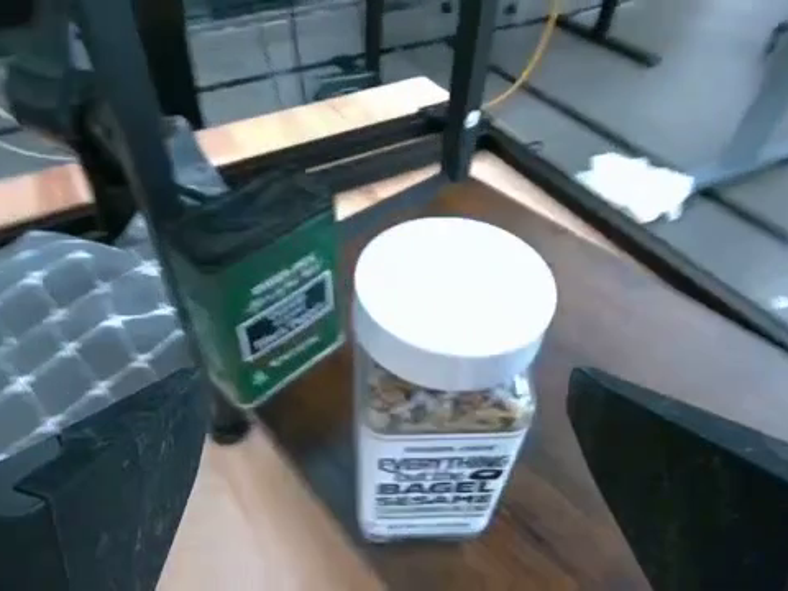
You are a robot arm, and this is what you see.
closer one? the white-capped jar / the green tin Answer: the white-capped jar
Ignore everything else; how wide is the white-capped jar? Answer: 43mm
What is the true 3D distance from the white-capped jar seen at column 452, row 378 to the green tin seen at column 274, row 296? Answer: 97mm
